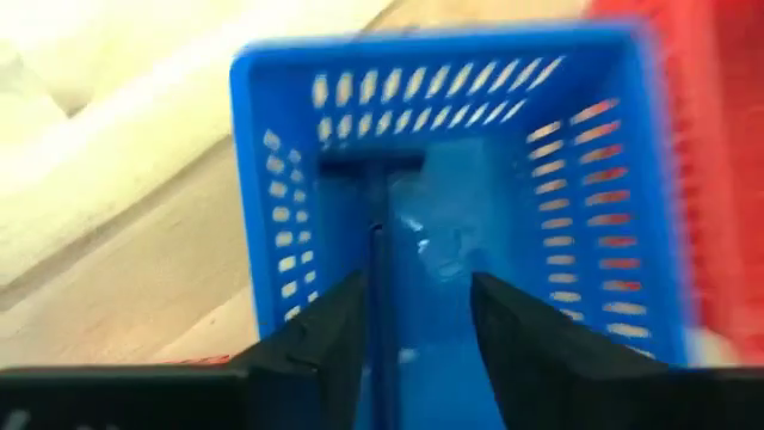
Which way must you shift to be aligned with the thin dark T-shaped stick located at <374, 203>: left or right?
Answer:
left
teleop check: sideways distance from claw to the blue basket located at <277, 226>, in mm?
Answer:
left: 39 mm
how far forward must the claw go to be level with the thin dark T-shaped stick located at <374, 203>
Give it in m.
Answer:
0.048 m
